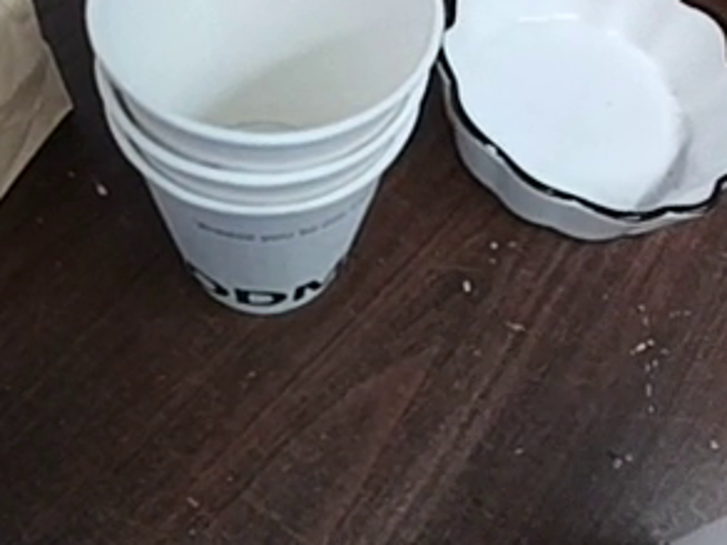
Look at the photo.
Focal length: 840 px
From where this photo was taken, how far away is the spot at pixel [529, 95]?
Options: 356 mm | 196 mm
356 mm

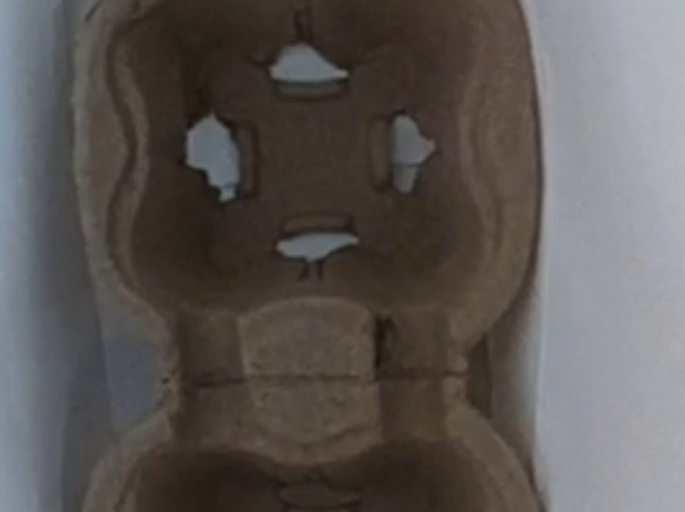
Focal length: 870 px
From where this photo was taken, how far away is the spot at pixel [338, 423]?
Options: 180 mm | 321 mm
180 mm

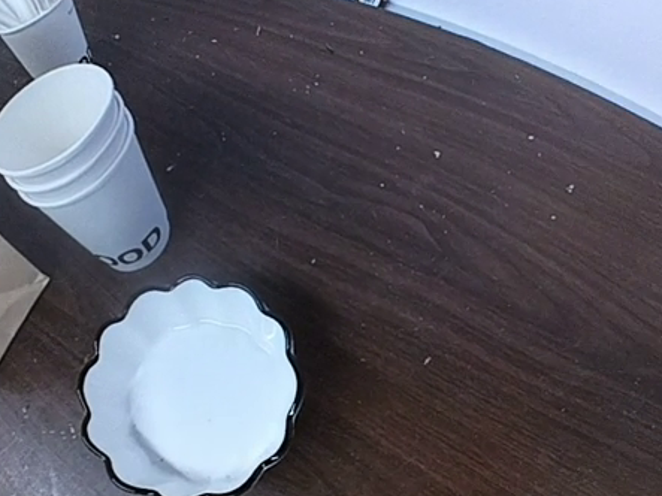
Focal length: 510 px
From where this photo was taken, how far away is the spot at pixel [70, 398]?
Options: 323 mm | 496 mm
323 mm

